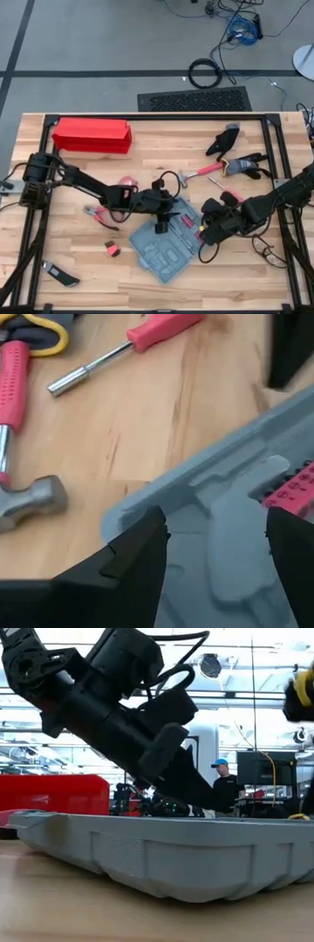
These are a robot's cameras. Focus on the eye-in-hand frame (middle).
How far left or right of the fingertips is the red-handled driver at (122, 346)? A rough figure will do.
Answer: Left 0.07 metres
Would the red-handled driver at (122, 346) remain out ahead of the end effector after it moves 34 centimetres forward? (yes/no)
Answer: No
